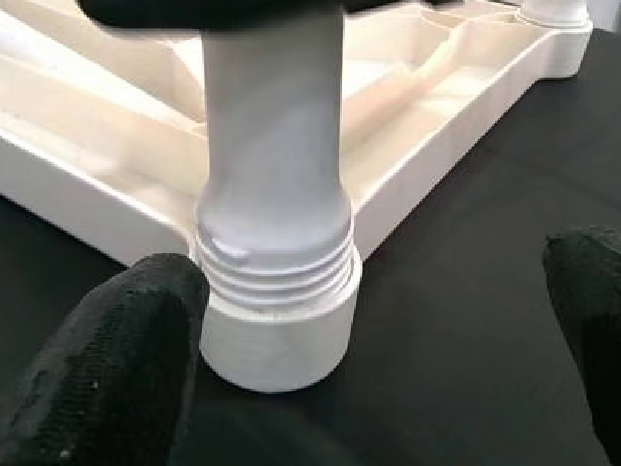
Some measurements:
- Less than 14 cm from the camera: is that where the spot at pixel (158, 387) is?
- Yes.
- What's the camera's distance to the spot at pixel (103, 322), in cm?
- Around 7.4 cm.
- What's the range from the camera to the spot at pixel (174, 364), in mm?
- Around 84 mm.
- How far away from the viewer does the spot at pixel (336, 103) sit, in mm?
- Around 167 mm.
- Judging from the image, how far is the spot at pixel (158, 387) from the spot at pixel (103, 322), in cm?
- Around 1.1 cm.
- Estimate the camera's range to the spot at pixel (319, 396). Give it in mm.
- Around 224 mm.
